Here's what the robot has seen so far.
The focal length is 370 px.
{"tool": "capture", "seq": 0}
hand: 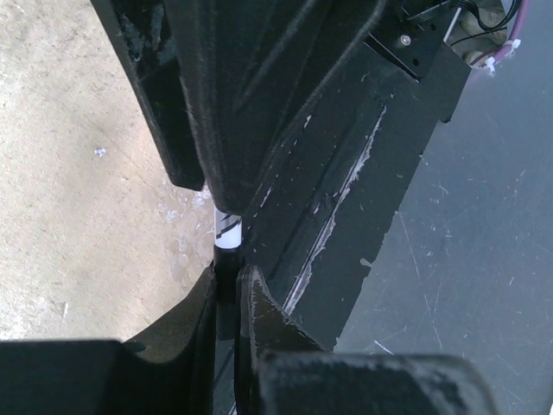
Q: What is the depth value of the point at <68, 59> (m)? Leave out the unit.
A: 0.219
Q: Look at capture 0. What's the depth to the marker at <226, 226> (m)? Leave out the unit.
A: 0.130
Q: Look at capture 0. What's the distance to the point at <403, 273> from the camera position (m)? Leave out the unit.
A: 0.304
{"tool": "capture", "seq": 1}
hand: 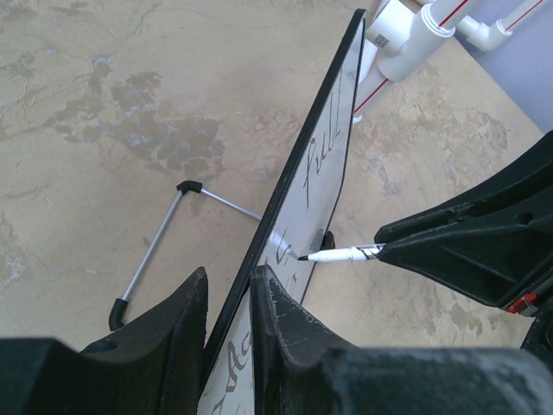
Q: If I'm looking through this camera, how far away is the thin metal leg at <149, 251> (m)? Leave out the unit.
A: 0.332
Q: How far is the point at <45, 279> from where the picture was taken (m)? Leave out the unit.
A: 0.293
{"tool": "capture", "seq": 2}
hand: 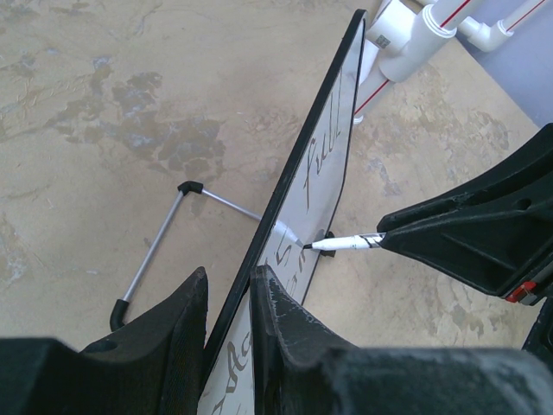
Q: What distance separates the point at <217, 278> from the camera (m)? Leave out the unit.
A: 0.351
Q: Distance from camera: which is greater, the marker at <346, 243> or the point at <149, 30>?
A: point at <149, 30>
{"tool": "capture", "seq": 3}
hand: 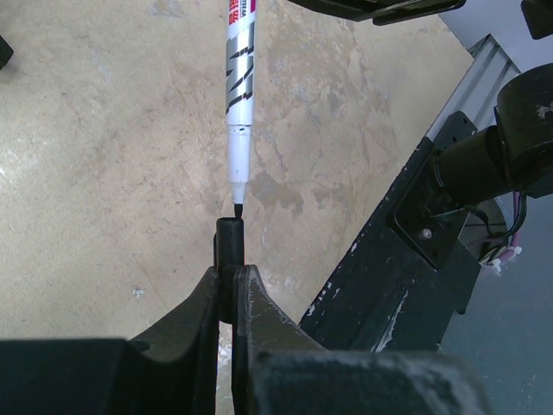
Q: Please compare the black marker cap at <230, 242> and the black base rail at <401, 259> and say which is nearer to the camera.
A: black marker cap
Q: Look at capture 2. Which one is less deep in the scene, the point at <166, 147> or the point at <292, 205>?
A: point at <292, 205>
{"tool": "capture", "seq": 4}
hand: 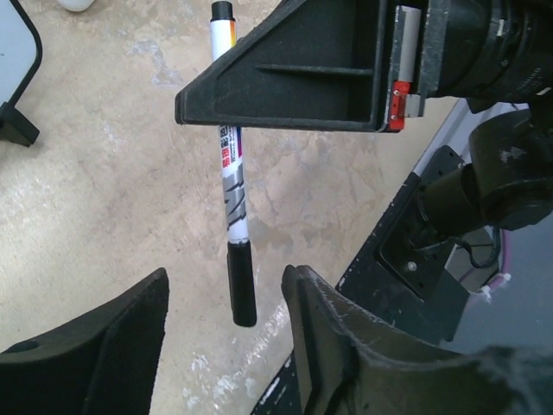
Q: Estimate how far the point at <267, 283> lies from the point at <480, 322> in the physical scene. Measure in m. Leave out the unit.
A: 0.240
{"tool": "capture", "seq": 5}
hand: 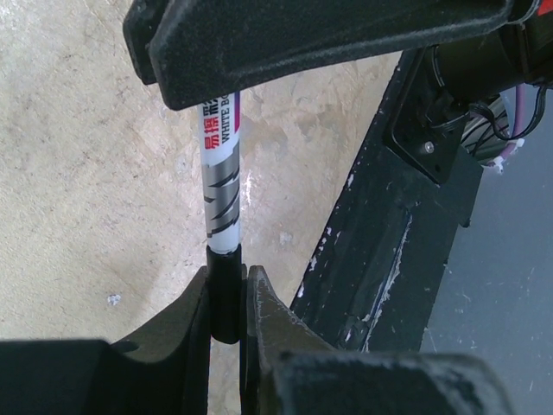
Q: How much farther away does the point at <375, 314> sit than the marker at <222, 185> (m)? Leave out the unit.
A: 0.173
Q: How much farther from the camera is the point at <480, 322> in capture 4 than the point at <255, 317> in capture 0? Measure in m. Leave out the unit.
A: 0.305
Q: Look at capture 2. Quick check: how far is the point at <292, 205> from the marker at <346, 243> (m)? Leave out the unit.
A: 0.084
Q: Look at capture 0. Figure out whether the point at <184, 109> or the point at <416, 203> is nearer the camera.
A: point at <184, 109>
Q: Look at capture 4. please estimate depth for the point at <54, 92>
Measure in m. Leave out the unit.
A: 0.292
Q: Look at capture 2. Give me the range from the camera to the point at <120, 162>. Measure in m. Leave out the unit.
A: 0.353
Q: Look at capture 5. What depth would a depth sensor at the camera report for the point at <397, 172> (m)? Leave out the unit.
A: 0.298
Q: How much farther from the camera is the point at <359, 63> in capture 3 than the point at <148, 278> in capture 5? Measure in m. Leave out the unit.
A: 0.204
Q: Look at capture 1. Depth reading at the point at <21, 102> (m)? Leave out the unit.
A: 0.337
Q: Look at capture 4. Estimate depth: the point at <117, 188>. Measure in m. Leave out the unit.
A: 0.287
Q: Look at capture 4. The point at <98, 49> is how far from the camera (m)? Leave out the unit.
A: 0.324
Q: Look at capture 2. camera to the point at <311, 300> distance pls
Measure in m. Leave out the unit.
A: 0.379
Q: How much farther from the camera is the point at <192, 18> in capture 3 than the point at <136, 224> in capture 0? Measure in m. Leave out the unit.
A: 0.079
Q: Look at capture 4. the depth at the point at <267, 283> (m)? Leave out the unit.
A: 0.314
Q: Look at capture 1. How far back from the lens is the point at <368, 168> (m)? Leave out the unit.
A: 0.472
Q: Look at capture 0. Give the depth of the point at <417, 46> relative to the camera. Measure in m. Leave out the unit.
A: 0.318
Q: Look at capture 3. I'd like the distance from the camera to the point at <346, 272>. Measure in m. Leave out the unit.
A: 0.303
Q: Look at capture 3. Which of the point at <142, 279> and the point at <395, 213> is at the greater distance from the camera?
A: point at <395, 213>
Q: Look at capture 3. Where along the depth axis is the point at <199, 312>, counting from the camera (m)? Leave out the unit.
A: 0.092
